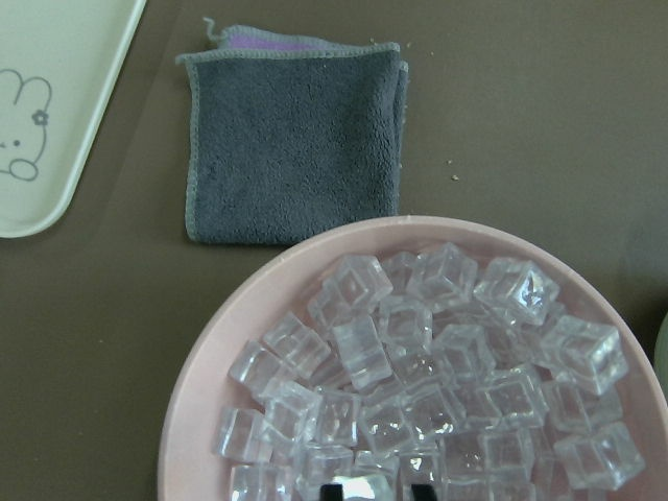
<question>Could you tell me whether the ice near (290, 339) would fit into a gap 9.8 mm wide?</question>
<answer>No</answer>
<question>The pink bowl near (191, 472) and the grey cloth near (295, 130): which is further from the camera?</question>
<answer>grey cloth</answer>
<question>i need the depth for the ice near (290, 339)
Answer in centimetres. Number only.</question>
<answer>23.9</answer>
